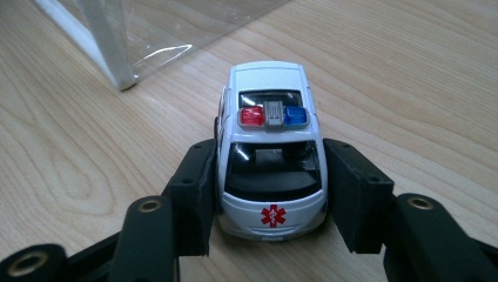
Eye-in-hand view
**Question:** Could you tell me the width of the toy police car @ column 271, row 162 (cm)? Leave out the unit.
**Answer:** 3.3

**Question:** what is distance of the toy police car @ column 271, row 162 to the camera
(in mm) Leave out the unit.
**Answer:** 80

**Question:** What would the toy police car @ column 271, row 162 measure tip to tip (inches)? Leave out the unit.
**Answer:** 2.4

